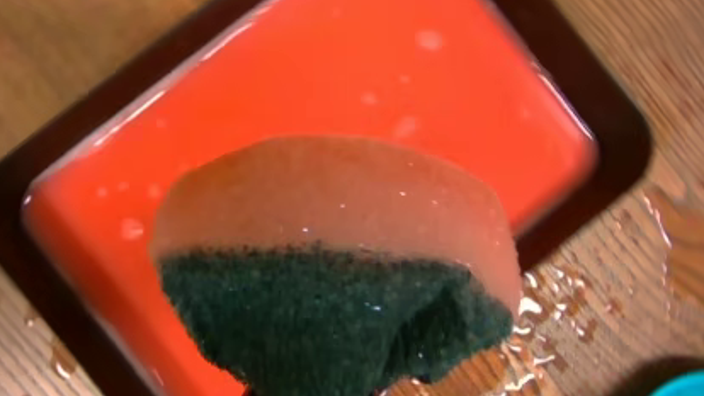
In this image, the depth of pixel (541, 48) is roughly 28 cm.
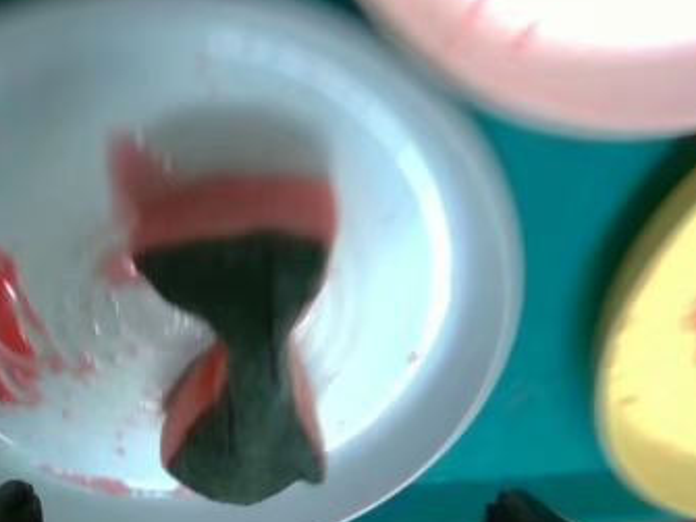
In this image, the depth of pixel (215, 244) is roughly 16 cm.
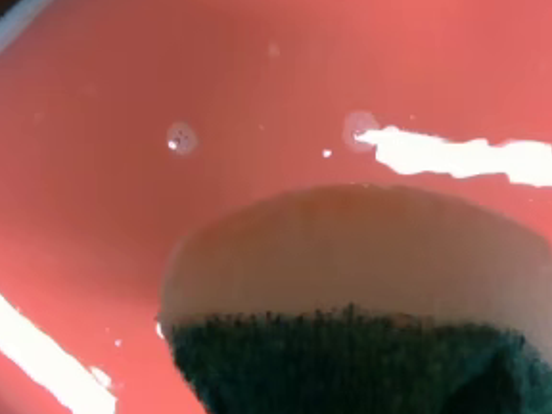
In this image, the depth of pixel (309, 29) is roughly 18 cm.
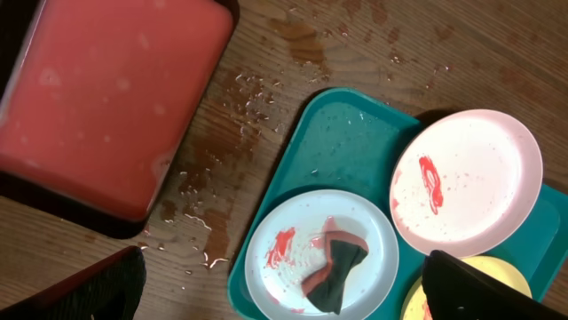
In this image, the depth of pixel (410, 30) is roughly 33 cm.
